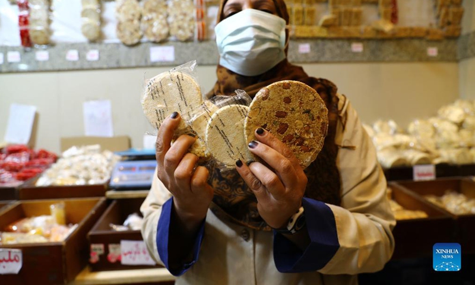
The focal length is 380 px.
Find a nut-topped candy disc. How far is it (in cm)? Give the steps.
Pixel: (290, 118)
Edge pixels: (256, 94), (323, 141)
Span in the image = sqrt((323 - 256)^2 + (141 - 94)^2) = 82 px
Actual span: about 12.3 cm
Distance from the camera = focal length * actual span / span in the image = 380 * 12.3 / 82 = 57.0 cm
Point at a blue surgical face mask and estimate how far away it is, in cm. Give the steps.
Pixel: (251, 41)
Edge pixels: (218, 49), (285, 34)
Span in the image = sqrt((285 - 218)^2 + (49 - 34)^2) = 69 px
Actual span: about 13.8 cm
Distance from the camera = focal length * actual span / span in the image = 380 * 13.8 / 69 = 76.0 cm
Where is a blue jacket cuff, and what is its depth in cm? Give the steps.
Pixel: (166, 237)
Edge pixels: (162, 205), (184, 272)
Span in the image = sqrt((184 - 162)^2 + (272 - 205)^2) = 71 px
Actual span: about 13.3 cm
Distance from the camera = focal length * actual span / span in the image = 380 * 13.3 / 71 = 71.2 cm
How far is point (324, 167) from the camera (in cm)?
72.8
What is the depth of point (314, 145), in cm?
57.9
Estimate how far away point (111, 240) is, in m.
1.066
